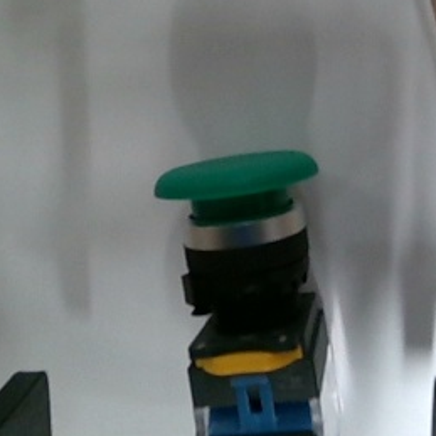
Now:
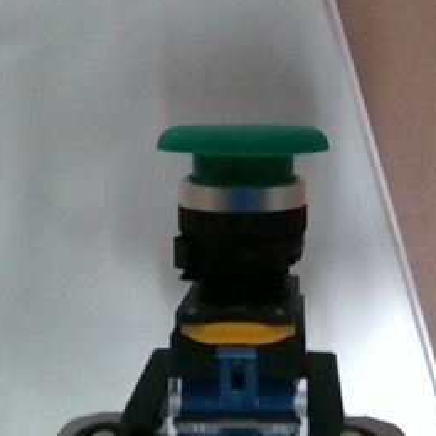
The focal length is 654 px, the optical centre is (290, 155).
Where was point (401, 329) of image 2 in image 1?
out of view
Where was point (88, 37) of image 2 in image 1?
[128, 8]
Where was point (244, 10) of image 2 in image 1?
out of view
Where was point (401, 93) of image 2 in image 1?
out of view
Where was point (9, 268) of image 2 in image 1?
[44, 268]
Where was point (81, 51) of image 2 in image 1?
[121, 23]
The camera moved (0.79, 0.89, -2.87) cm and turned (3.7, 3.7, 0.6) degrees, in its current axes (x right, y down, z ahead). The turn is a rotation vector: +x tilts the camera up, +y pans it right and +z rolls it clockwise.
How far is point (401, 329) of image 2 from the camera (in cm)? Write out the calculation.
In image 1: out of view, so can't triangulate
Depth ≈ 20.0 cm
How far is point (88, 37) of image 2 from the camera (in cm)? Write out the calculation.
In image 1: (128, 8)
Lens distortion: small
Corrected for the turn = (128, 8) rotated by (-3.7, -3.7, -0.6) degrees = (83, 51)
Parallax in y = 51 - 37 = 14 px
Pixels from centre = 51 - 155 = -104 px
Depth = (focal length * move down - pixels from centre * move ahead) / parallax = (654 * 0.89 - (-104) * (-2.87)) / 14 = (582.06 - 298.48) / 14 = 283.58 / 14 = 20.3 cm
